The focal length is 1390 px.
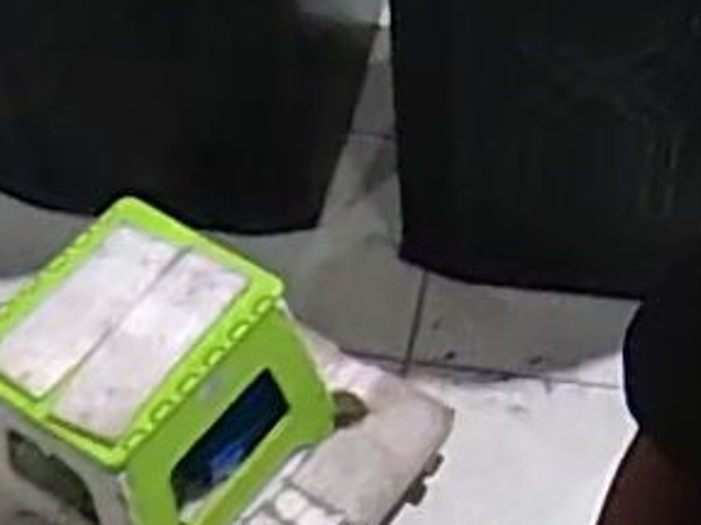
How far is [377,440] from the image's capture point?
1577mm

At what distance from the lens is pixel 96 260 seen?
1.42 metres

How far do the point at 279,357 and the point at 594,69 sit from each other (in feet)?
1.52

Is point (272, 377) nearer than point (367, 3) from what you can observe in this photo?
Yes

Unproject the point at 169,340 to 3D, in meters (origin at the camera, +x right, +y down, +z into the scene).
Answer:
(-0.179, 0.078, 1.385)

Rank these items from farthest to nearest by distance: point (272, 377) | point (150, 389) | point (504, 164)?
1. point (504, 164)
2. point (272, 377)
3. point (150, 389)

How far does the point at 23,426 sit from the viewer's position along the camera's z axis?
1375 mm

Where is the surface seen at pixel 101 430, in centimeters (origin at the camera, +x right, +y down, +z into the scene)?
(-23.3, 15.8, 130.8)

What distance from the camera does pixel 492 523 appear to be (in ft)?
5.26

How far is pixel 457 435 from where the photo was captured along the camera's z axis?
1.62 m

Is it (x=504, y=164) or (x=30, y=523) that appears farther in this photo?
(x=504, y=164)

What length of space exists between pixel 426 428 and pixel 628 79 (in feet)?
1.50

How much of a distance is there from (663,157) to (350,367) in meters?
0.43

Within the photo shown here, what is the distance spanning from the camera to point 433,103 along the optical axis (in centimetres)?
181.3

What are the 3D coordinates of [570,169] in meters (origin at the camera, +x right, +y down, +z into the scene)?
(0.262, -0.111, 1.651)

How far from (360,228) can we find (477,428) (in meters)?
0.39

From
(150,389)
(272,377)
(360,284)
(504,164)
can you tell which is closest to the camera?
(150,389)

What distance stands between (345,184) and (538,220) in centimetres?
37.5

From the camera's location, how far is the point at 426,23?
69.41 inches

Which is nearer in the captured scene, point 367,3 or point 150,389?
point 150,389

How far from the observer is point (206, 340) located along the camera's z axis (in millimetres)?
1362

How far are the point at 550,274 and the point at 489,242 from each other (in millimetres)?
97

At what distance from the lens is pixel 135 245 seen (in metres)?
1.44
